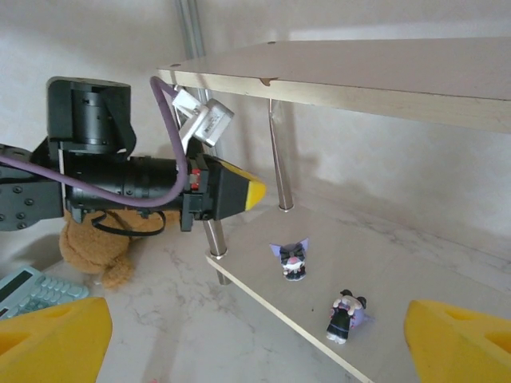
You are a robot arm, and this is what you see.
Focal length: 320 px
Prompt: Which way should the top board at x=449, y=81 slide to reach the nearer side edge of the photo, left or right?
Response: Right

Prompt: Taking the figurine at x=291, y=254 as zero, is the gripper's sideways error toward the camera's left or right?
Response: Left

